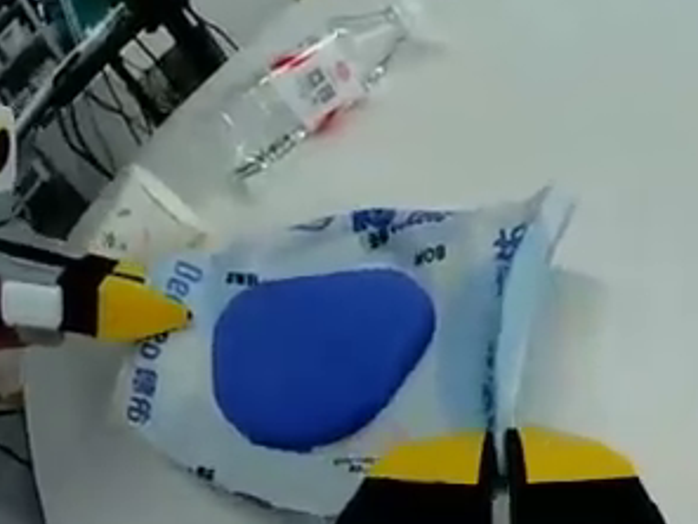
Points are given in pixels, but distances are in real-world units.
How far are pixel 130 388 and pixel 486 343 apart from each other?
191mm

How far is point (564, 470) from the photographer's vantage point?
8.2 centimetres

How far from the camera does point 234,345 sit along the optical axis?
21.5 cm

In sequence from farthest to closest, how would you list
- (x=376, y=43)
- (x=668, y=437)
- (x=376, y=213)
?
(x=376, y=43), (x=376, y=213), (x=668, y=437)

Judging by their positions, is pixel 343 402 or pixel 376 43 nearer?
pixel 343 402

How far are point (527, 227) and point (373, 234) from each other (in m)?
0.068

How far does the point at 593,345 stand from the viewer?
0.154 m

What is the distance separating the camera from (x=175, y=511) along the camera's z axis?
8.55 inches

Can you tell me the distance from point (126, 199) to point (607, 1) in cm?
34.8

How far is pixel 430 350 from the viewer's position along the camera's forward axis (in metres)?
0.162

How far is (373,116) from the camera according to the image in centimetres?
32.0

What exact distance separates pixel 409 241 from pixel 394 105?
0.154 m

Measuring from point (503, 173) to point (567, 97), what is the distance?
2.34 inches

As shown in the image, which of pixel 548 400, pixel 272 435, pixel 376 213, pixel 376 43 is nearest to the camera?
pixel 548 400

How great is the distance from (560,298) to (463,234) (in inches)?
1.70

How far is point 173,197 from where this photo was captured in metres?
0.340

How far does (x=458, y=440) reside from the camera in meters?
0.104

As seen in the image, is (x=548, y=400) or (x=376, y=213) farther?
(x=376, y=213)

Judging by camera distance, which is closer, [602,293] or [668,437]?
[668,437]

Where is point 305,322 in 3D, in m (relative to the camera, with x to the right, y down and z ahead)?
(-0.018, 0.024, 0.198)

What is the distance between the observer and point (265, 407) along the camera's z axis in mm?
189

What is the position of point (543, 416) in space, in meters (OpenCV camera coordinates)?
(0.061, 0.053, 0.151)

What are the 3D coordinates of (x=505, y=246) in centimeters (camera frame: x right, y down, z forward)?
(5.3, -0.5, 16.4)
